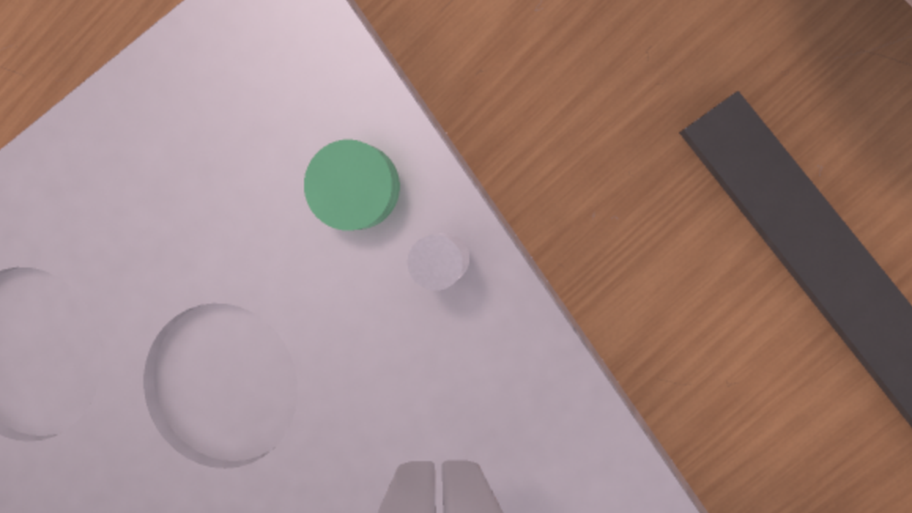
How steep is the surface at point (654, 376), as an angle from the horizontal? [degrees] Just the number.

0

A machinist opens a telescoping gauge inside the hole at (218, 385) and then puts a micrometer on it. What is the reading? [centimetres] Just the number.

4

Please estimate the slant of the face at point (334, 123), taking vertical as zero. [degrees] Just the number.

90

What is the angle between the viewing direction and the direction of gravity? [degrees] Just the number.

8

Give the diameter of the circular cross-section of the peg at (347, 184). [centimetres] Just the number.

2

